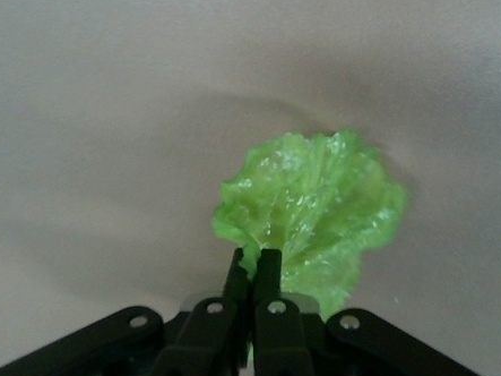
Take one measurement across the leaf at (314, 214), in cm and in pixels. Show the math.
Physical size ≈ 6.4 cm
Endpoints: (244, 162), (364, 251)
Size in the image = √((364 - 244)² + (251 - 162)²) = 149 px
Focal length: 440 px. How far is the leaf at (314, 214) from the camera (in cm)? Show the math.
Depth = focal length × physical size / size in the image = 440 × 6.4 / 149 = 18.9 cm
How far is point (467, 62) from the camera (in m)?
0.197
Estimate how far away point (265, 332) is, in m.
0.106
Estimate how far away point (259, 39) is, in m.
0.198
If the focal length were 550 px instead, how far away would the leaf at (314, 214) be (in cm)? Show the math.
Depth = focal length × physical size / size in the image = 550 × 6.4 / 149 = 23.6 cm
